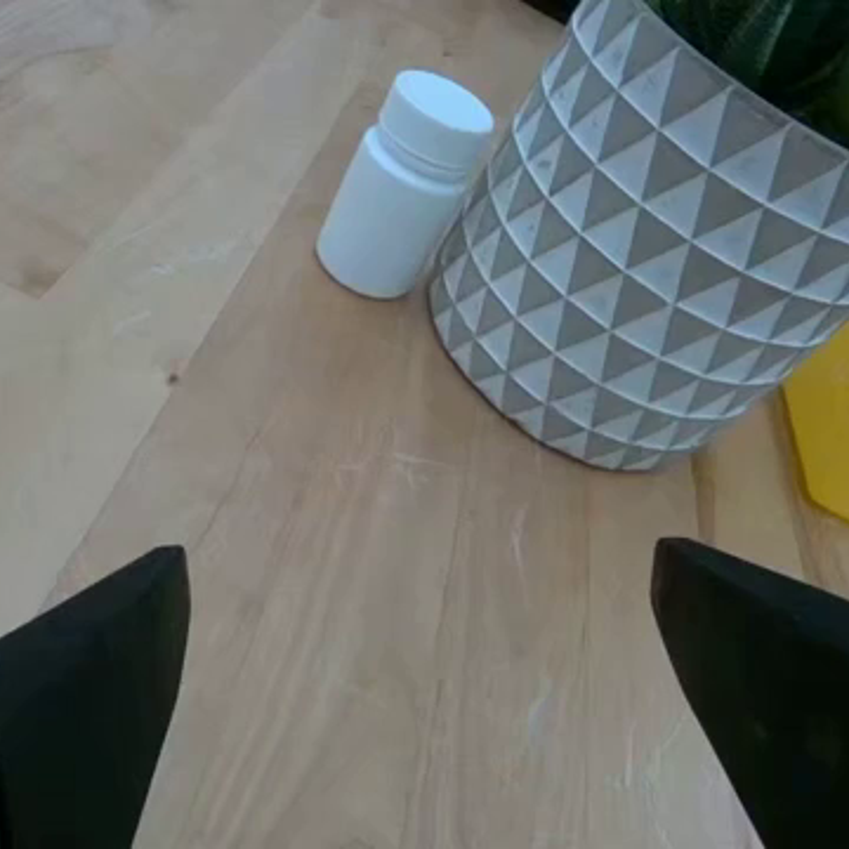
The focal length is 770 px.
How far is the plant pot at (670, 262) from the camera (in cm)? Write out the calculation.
Actual size: about 12.3 cm
Opposite edges: (543, 445), (775, 106)
Apparent size = sqrt((775 - 543)^2 + (445 - 106)^2) = 411 px
Depth = focal length * actual size / apparent size = 770 * 12.3 / 411 = 23.0 cm
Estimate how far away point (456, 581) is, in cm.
21.9
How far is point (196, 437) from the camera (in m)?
0.215
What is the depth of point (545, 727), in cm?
19.9
